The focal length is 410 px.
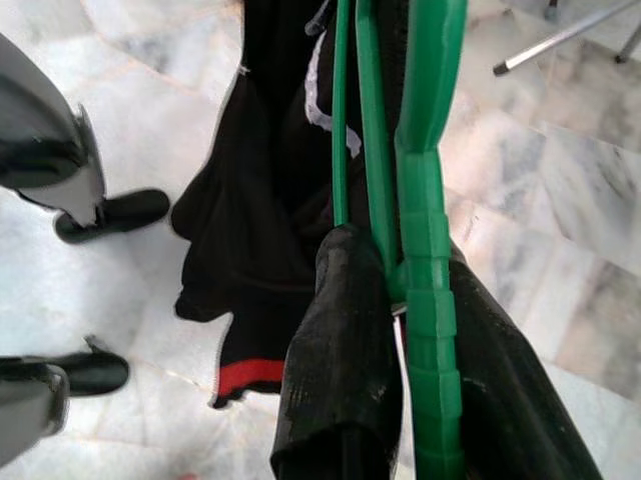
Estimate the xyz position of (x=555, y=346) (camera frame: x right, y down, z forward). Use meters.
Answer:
(0.548, 0.258, 0.939)

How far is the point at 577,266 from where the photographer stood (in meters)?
0.993

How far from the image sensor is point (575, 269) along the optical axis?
99.1 centimetres

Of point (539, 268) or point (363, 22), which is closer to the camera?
point (363, 22)

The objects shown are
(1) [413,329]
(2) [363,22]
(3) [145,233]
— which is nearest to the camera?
(1) [413,329]

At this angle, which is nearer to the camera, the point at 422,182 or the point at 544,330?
the point at 422,182

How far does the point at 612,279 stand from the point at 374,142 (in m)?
1.176

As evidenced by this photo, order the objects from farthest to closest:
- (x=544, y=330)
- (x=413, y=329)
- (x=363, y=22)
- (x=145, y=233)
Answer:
(x=544, y=330), (x=145, y=233), (x=363, y=22), (x=413, y=329)

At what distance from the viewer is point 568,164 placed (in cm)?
104.7

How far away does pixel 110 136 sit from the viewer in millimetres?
768

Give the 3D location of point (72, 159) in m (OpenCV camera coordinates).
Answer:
(-0.221, -0.068, 0.361)

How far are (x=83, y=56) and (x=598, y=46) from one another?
132.7cm

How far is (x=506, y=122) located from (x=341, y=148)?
3.368 ft

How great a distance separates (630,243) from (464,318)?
49.49 inches

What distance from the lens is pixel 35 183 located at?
34.8 cm

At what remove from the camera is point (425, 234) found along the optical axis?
62 mm

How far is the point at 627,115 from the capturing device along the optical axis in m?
1.135

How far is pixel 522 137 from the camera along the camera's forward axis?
1025mm

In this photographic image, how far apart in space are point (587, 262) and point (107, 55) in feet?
3.882

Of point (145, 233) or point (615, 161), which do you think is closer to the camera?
point (145, 233)

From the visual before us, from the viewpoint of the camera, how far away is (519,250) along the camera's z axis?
3.155 feet

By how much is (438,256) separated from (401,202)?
0.037 ft

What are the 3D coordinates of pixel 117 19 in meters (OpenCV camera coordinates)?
(-0.409, -0.439, 0.817)
